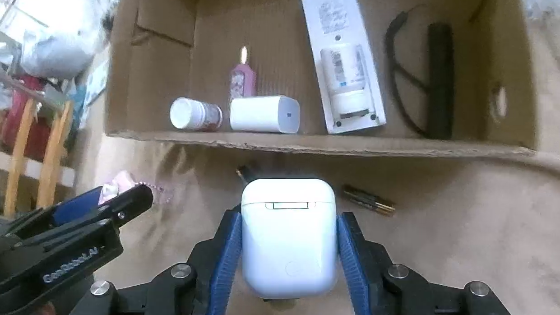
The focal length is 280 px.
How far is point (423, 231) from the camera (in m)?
0.168
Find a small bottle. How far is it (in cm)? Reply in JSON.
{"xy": [345, 80], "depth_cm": 17.6}
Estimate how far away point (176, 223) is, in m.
0.243
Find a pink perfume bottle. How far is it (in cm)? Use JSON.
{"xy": [242, 78], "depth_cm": 23.7}
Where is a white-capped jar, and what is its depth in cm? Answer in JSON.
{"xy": [194, 114], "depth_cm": 22.2}
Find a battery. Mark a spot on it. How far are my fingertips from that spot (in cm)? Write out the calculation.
Where the fingertips would meet: pixel (293, 224), depth ~ 12.9 cm
Battery: pixel (367, 200), depth ~ 18.8 cm
Ahead = object depth - fingertip depth = 18.8 - 12.9 = 5.9 cm
Right of the fingertips ~ 5.3 cm
Down from the fingertips ~ 0.0 cm
Straight-line distance = sqrt(ahead**2 + right**2 + down**2) = sqrt(5.9**2 + 5.3**2 + 0.0**2) = 7.9 cm
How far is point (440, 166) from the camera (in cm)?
17.6
